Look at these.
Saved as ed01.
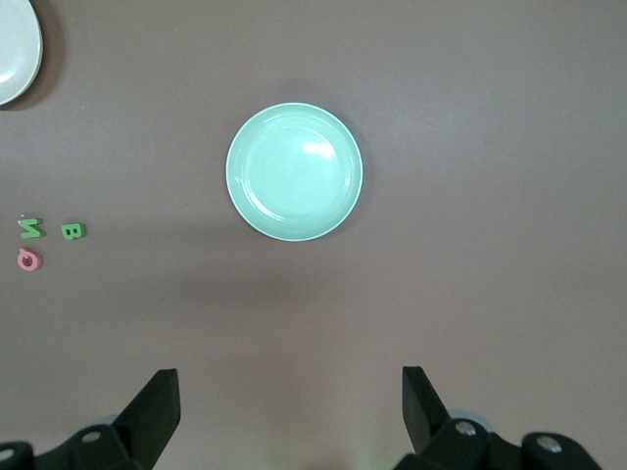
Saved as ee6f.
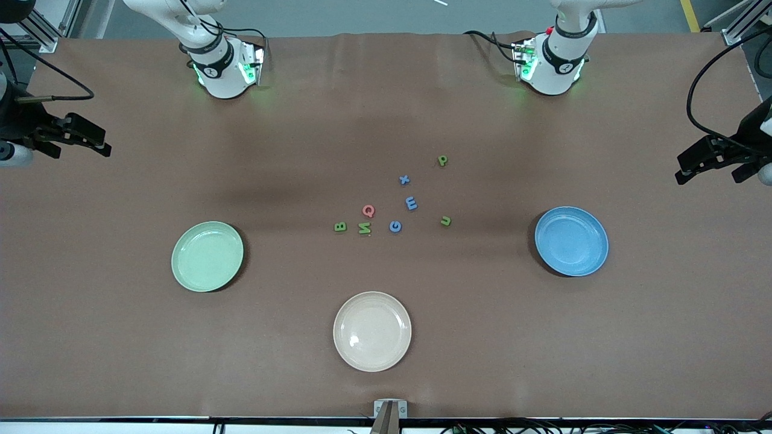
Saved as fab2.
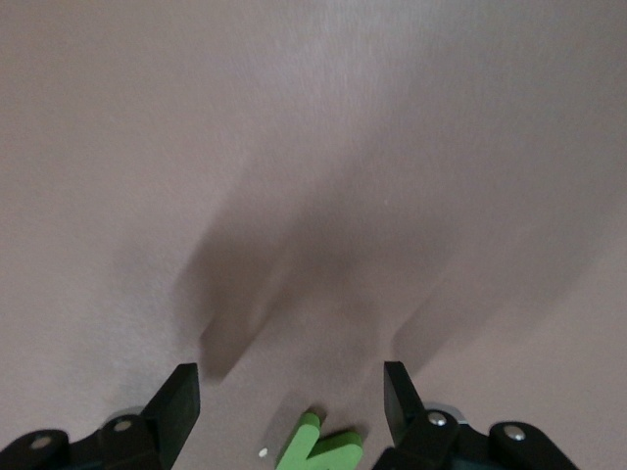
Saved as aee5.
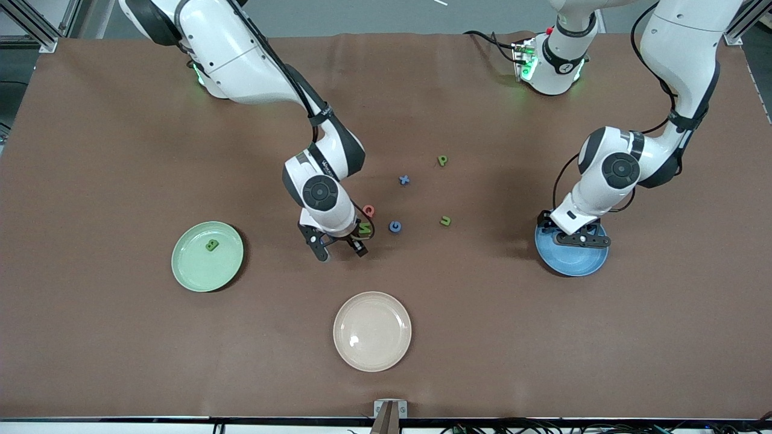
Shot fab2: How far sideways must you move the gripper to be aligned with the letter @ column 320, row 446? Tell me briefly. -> That's 13 millimetres to the right.
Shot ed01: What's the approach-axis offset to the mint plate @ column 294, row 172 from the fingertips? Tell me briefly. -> Around 421 millimetres to go.
